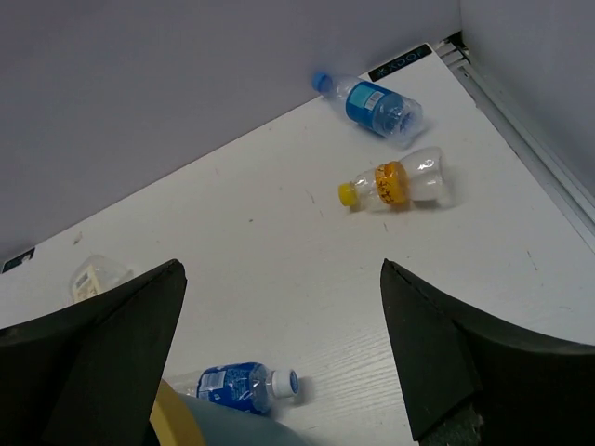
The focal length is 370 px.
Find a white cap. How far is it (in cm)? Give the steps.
Location: (284, 384)
Edges: (283, 370), (286, 396)
Size in the image = √((286 − 283)² + (396 − 370)²) = 26 px
True size ≈ 2.8 cm
Depth = focal length × true size ÷ size in the image = 370 × 2.8 ÷ 26 = 39.8 cm
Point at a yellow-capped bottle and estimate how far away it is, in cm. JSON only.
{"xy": [395, 182], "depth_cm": 46.0}
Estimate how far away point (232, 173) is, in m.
0.689
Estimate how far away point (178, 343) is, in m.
0.552
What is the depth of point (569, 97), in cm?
40.6
